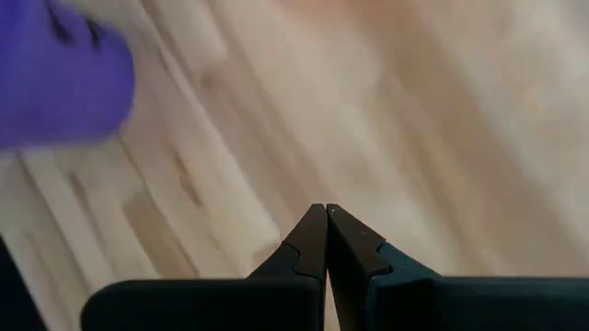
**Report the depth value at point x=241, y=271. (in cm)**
24.6 centimeters

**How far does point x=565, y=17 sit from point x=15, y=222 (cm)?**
51.9 centimeters

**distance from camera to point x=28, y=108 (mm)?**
182 millimeters

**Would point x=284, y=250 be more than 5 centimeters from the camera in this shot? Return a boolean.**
True

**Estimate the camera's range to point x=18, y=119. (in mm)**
180 millimeters

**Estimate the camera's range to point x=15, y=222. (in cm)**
33.3 centimeters

